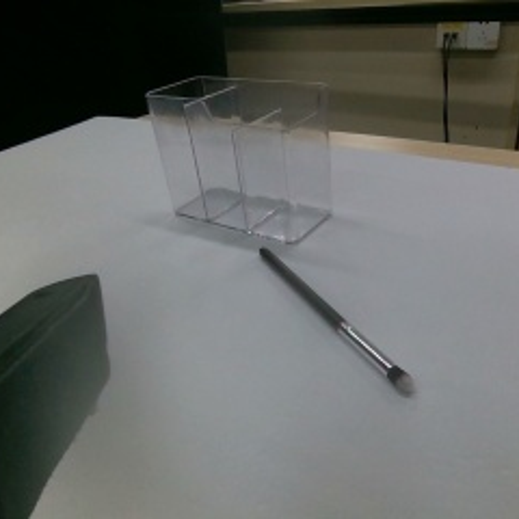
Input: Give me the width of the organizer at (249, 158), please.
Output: 13.2cm
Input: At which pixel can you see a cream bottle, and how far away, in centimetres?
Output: Cream bottle not visible
